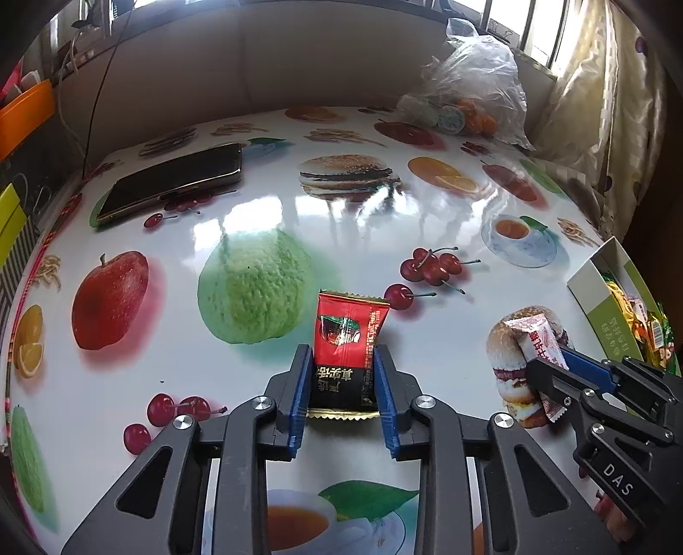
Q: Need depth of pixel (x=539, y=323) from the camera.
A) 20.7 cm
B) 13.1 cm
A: B)
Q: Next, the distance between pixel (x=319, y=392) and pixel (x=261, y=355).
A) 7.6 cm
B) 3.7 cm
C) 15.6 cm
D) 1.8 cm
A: B)
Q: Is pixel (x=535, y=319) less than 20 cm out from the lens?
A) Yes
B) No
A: A)
